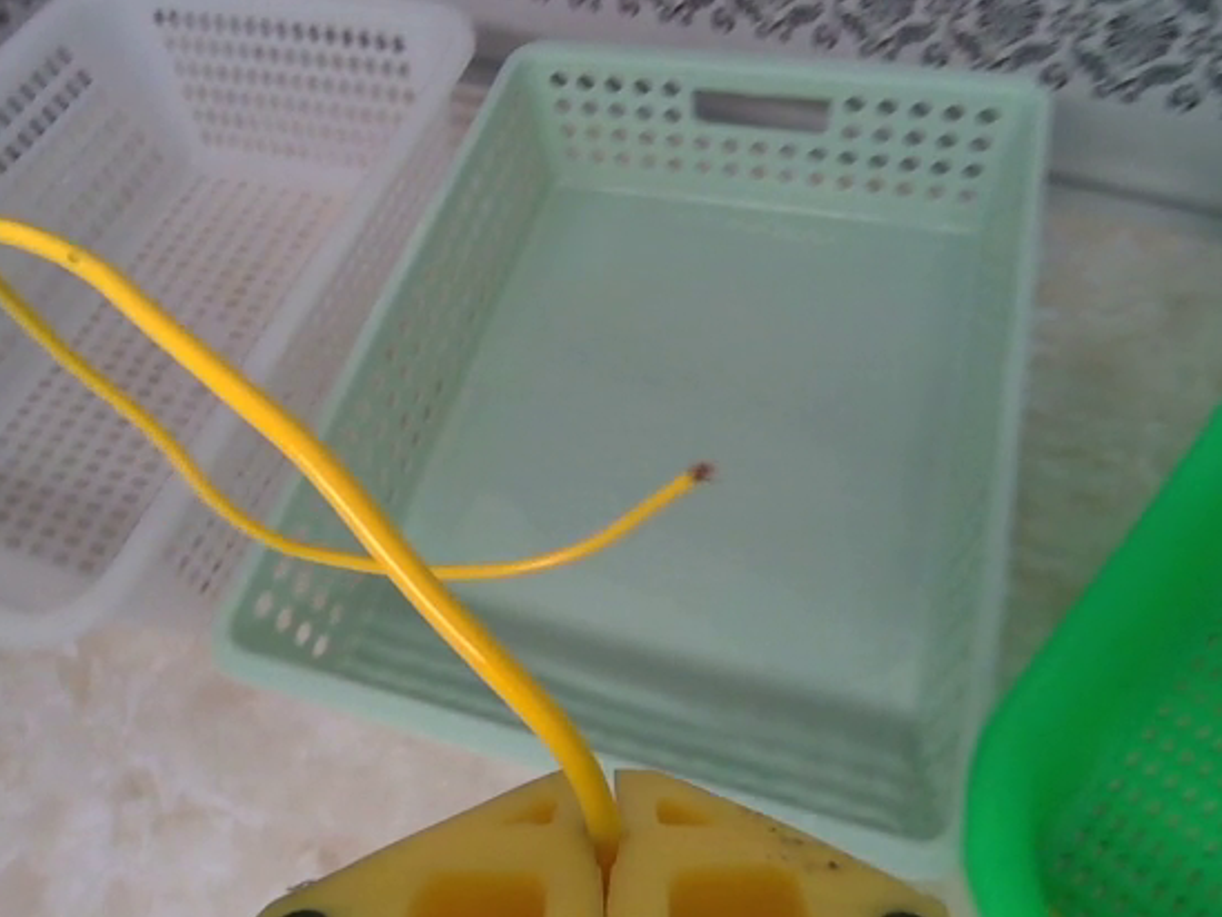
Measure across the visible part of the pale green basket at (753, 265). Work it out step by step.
Real span ≈ 25.1 cm
Edge pixels: (331, 413), (1011, 481)
Span in pixels = √((1011 - 331)² + (481 - 413)²) = 683 px
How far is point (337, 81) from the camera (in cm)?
47.4
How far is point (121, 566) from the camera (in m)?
0.293
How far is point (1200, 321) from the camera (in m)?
0.406
